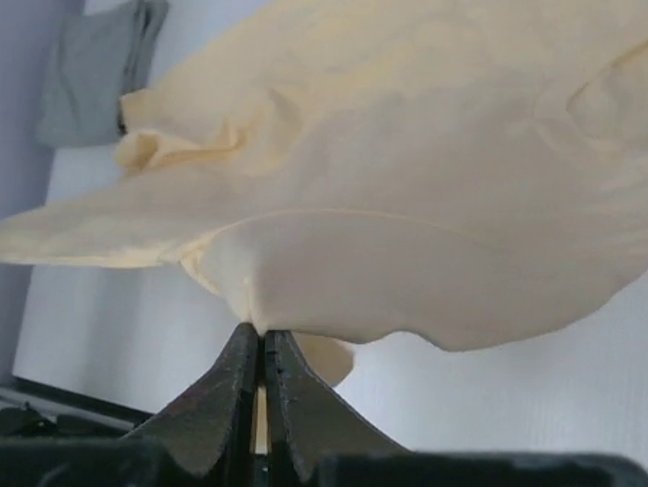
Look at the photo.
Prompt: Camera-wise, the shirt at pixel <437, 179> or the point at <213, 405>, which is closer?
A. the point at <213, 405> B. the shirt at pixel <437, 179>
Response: A

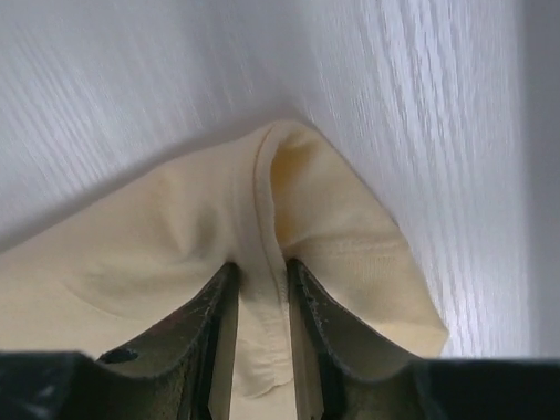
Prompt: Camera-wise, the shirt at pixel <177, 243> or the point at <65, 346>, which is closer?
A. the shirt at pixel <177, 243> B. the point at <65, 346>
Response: A

